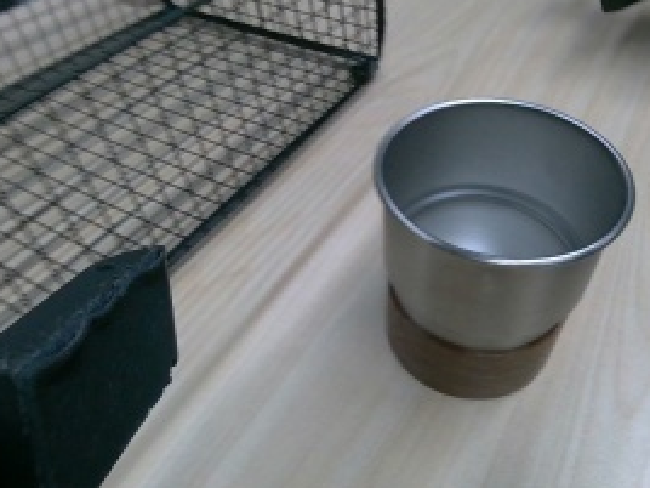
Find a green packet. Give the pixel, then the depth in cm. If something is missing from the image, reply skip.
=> skip
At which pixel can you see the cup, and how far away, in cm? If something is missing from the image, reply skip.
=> column 500, row 241, 19 centimetres
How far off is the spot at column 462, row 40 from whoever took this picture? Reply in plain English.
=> Roughly 39 centimetres.
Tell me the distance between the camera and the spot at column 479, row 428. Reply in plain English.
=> It's roughly 19 centimetres from the lens.
